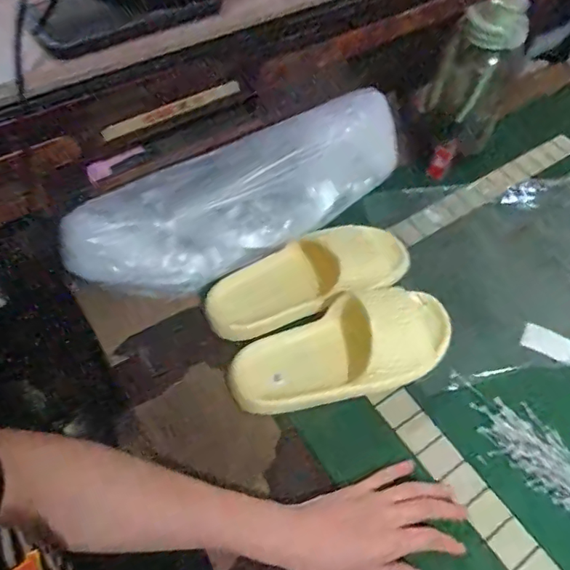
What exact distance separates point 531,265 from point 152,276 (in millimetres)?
482

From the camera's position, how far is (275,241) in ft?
2.006

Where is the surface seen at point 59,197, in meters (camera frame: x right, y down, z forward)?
(-0.218, -0.085, 0.483)

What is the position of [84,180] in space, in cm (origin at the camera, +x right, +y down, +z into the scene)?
(-19.6, -10.2, 48.7)

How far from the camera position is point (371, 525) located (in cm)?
42.9

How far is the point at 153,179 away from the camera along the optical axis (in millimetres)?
532

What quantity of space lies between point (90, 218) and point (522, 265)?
1.747ft

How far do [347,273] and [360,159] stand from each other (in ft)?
0.555

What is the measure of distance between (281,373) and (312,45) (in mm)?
356

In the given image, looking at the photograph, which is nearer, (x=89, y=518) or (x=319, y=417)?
(x=89, y=518)

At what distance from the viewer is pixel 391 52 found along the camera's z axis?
63.1 centimetres

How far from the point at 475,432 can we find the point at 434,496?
88 mm

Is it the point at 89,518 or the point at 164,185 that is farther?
the point at 164,185

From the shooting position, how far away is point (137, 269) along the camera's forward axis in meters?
0.566

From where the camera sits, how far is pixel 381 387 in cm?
52.3

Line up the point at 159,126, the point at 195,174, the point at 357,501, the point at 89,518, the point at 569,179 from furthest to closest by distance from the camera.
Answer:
the point at 569,179, the point at 195,174, the point at 159,126, the point at 357,501, the point at 89,518

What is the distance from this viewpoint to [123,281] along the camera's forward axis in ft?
1.872

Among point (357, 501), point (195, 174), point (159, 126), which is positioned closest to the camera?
point (357, 501)

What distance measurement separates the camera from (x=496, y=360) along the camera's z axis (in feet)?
1.829

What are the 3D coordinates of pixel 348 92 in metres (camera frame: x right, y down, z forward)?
(0.079, -0.240, 0.621)

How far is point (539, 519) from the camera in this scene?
1.540 ft

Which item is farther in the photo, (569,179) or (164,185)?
(569,179)

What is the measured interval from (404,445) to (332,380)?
0.097m
